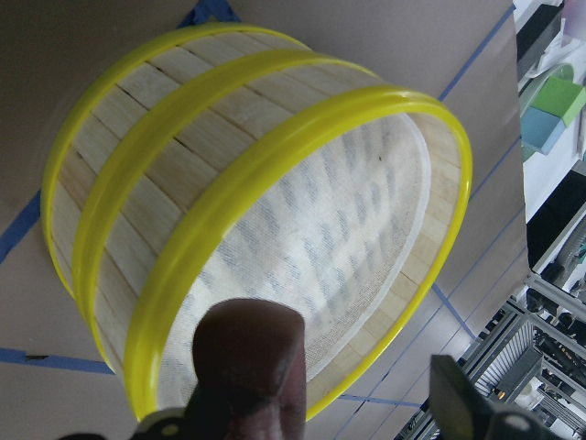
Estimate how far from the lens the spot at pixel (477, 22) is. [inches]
It's 15.5 in away.
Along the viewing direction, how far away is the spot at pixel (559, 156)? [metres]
1.035 m or so.
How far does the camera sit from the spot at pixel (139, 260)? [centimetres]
Close to 15.5 cm.
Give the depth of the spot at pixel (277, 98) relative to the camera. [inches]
Close to 6.5 in.
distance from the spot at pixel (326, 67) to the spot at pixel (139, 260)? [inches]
Somewhere around 4.5 in.
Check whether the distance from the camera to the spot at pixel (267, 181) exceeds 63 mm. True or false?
true
